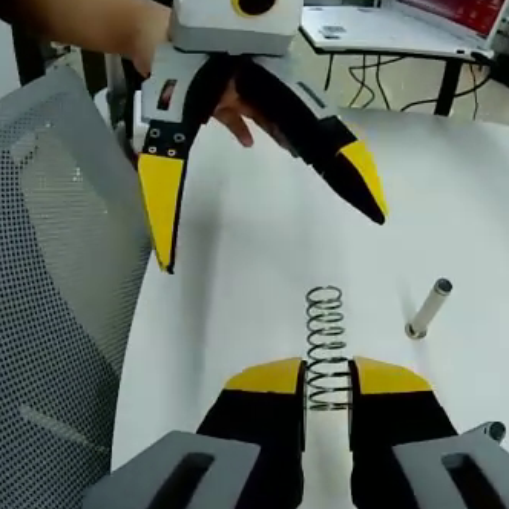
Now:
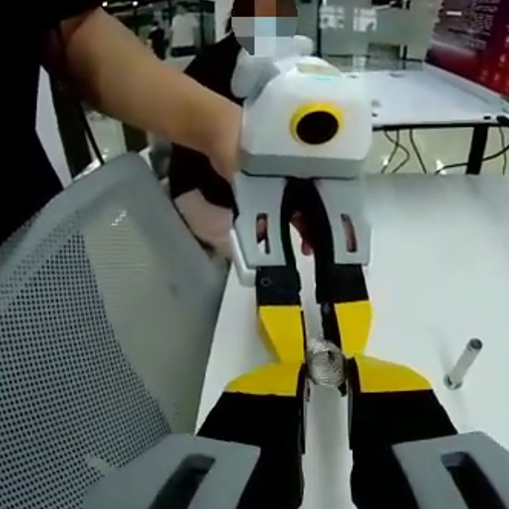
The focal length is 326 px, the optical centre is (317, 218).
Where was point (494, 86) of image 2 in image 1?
[470, 24]
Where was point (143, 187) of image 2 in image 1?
[75, 104]
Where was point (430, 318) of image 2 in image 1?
[390, 254]
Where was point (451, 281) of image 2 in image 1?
[414, 216]
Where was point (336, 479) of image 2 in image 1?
hidden
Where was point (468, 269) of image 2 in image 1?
[433, 205]
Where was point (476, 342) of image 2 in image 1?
[444, 283]
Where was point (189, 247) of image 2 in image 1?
[123, 171]
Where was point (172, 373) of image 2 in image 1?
[99, 311]
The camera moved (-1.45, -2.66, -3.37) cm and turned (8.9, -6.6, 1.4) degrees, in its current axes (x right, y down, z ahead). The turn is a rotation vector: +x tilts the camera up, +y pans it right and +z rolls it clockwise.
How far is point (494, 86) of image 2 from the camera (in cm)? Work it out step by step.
Same point in image 1: (470, 24)
Lens distortion: too large to triangulate
Depth by eye: about 43.0 cm
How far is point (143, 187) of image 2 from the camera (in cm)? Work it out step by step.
Same point in image 1: (75, 104)
Lens distortion: too large to triangulate
Depth by eye: about 26.7 cm
